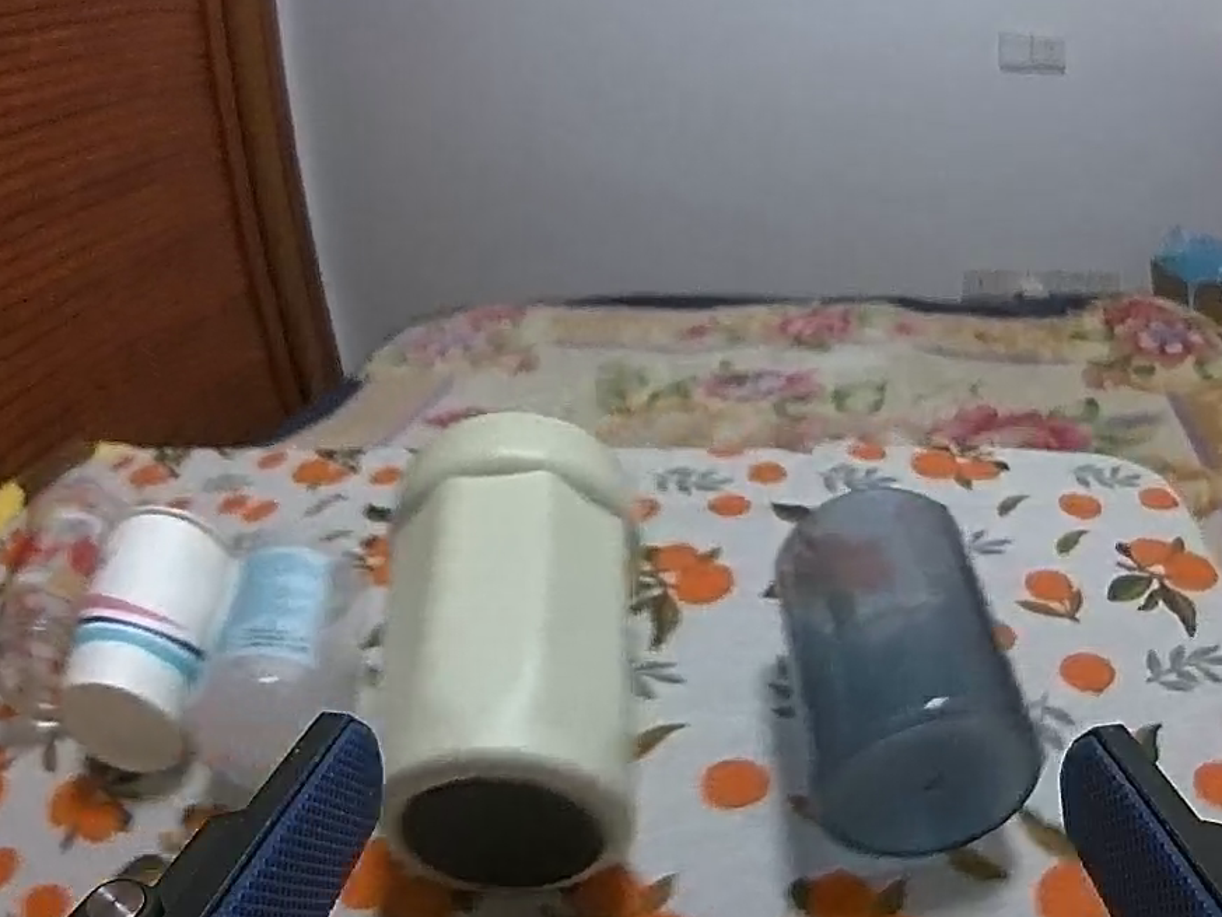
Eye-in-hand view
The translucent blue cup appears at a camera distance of 20 centimetres.
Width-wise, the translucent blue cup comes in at 6 centimetres.
